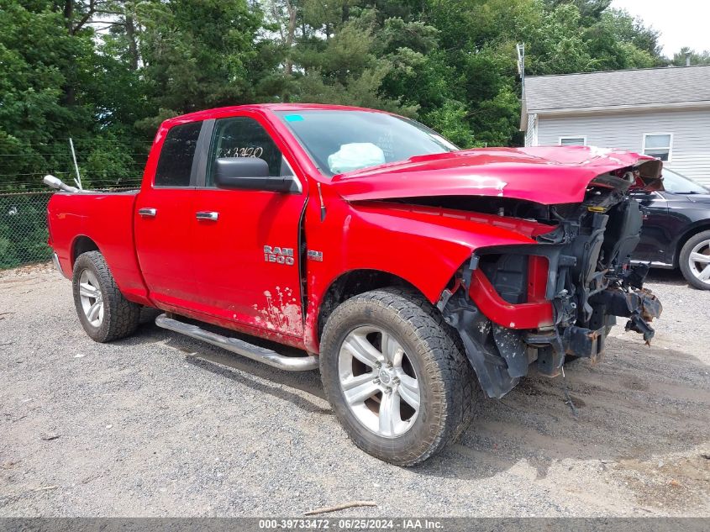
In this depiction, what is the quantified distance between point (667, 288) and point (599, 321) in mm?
4680

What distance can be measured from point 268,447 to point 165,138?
2.70 m

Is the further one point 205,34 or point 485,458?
point 205,34

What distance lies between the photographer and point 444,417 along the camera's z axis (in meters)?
2.65

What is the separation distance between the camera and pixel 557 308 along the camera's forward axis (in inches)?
103

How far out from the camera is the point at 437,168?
2787 mm

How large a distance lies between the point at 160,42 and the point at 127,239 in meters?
13.1

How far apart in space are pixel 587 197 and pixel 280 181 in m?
1.72

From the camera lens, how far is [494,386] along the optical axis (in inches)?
103

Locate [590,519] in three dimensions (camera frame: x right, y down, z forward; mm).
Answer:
(1060, 1143, 2434)

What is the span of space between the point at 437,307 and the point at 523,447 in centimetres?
110

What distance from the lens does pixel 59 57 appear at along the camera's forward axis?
1364 cm

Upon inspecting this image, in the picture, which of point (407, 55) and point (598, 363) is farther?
point (407, 55)

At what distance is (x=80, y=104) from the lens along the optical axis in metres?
15.3

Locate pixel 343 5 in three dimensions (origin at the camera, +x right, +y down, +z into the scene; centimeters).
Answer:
(-59, -1310, 2717)

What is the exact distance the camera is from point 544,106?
701 inches

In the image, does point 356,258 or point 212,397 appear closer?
point 356,258

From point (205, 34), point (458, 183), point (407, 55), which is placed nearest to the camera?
point (458, 183)

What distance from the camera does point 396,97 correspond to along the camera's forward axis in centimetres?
2872

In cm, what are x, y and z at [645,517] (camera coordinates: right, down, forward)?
(130, 113, 242)

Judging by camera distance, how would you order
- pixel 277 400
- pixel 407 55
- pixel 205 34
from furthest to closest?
pixel 407 55
pixel 205 34
pixel 277 400

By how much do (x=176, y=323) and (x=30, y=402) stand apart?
1162 mm

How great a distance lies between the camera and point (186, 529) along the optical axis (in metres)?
2.50
